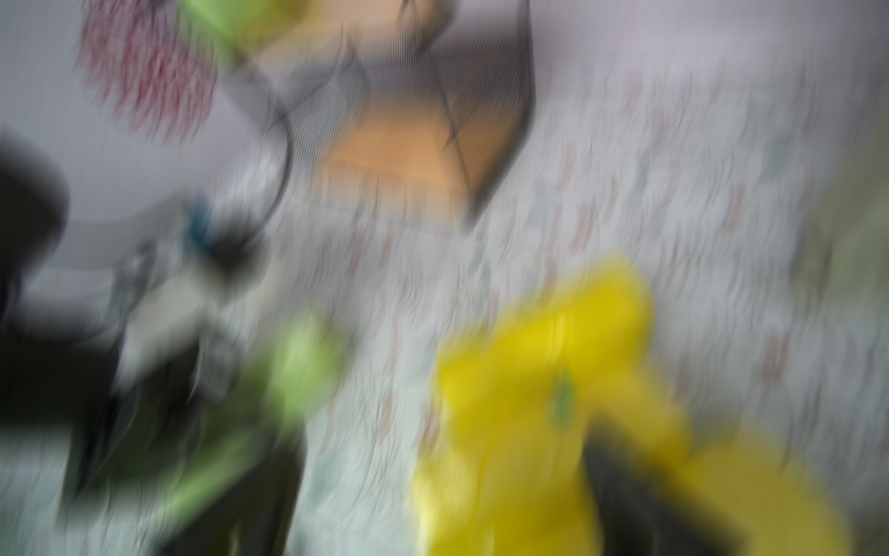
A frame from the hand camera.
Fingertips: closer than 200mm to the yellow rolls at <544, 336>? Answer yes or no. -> Yes
